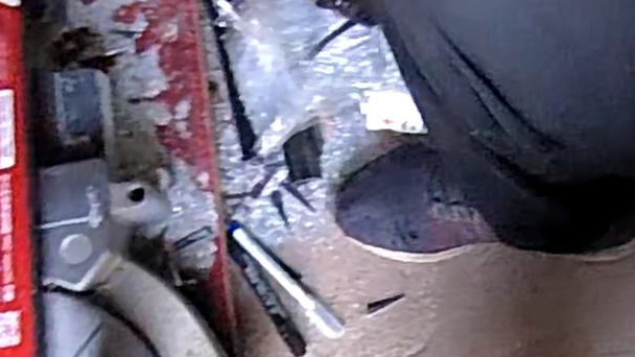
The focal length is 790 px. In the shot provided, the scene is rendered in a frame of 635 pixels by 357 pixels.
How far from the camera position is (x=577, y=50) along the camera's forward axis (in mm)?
345

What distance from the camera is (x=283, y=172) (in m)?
0.782

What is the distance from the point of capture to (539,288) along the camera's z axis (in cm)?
73.5

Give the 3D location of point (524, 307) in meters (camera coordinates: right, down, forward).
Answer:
(0.193, 0.120, 0.733)

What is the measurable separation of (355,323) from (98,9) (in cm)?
40.6

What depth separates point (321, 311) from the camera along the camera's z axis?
736 mm

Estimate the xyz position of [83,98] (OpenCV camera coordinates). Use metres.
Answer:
(-0.212, -0.073, 0.726)

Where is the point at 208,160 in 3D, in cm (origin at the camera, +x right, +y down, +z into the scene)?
(-10.3, -1.7, 75.4)

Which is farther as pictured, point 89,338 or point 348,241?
point 348,241

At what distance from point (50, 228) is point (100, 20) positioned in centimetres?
24.5

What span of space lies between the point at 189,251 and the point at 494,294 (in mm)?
284

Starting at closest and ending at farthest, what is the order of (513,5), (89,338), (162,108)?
(513,5) → (89,338) → (162,108)

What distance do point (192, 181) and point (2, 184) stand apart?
16.8cm

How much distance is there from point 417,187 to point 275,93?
0.507 feet

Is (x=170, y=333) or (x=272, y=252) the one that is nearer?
(x=170, y=333)

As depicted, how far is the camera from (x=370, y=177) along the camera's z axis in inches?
29.08

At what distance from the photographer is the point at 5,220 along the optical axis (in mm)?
653

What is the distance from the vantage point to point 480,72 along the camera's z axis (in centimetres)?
35.9

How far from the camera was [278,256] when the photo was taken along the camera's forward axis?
0.763 m

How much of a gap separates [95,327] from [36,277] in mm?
65

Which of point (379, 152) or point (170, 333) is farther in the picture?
point (379, 152)

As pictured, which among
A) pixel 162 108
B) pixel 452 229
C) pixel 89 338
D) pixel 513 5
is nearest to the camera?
pixel 513 5

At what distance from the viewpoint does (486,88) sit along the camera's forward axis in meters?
0.364
